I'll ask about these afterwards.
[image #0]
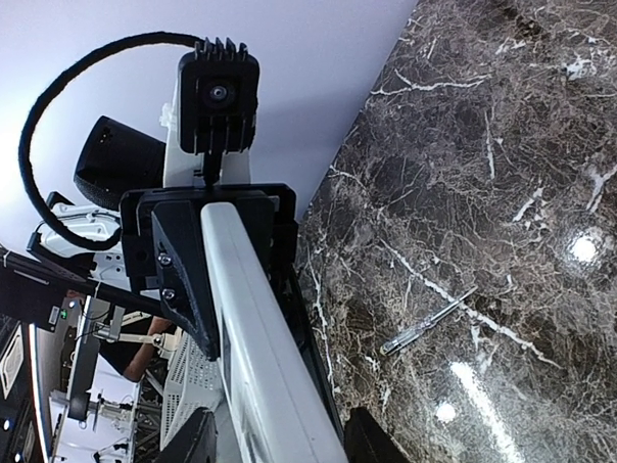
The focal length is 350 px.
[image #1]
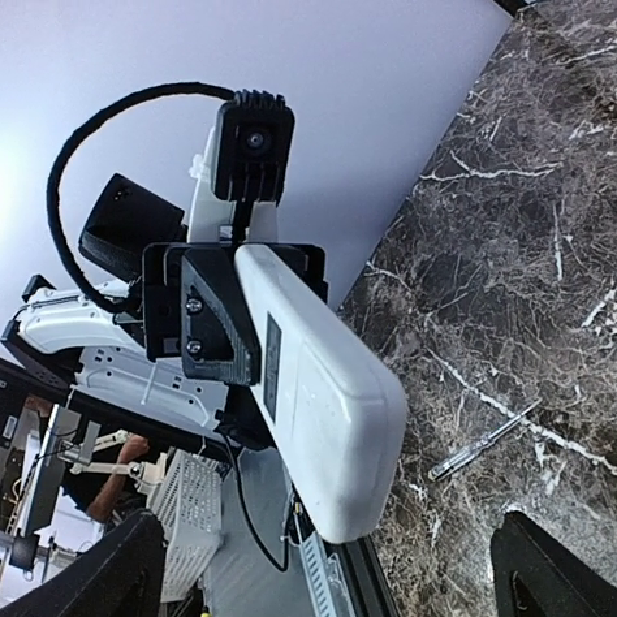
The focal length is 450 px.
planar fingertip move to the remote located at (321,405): Left: 0.2 cm, up: 2.0 cm
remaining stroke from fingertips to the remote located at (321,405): 2.6 cm
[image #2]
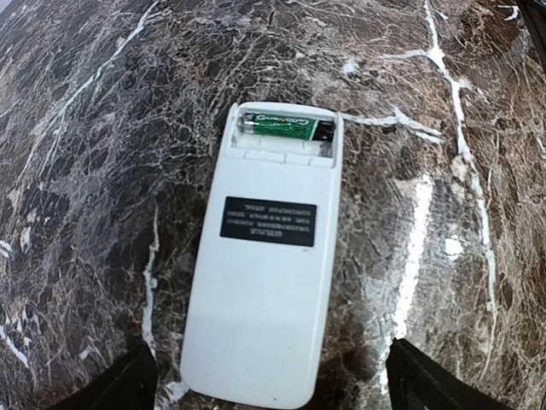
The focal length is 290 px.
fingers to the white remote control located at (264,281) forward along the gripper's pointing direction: 2.4 cm
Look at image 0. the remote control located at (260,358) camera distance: 8.4 cm
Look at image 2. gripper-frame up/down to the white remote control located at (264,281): Up: 1.8 cm
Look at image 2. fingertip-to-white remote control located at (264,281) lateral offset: Left: 0.3 cm
